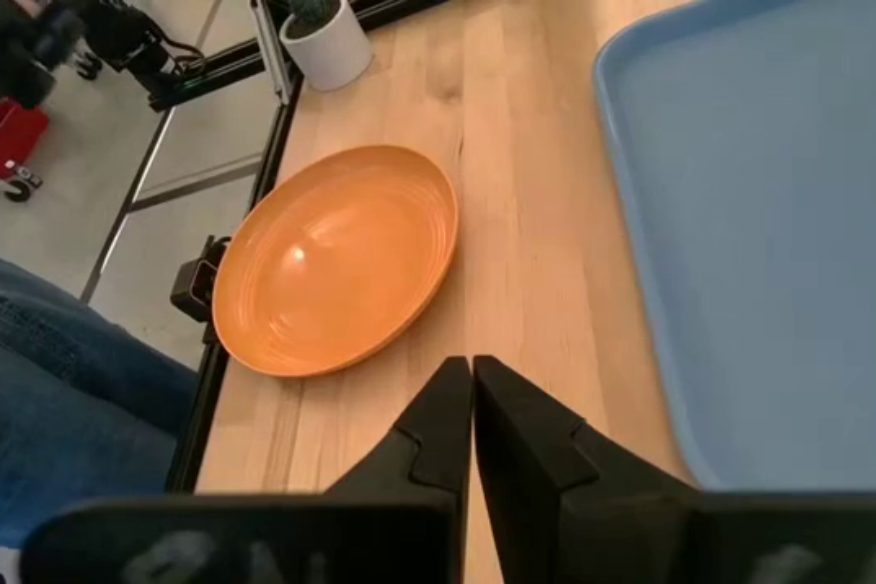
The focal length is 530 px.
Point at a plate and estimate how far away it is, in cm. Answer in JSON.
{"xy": [340, 252], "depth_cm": 50.9}
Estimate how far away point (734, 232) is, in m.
0.365
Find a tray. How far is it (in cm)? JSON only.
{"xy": [775, 98], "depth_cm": 40.8}
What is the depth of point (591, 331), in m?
0.371
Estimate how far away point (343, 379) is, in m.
0.433
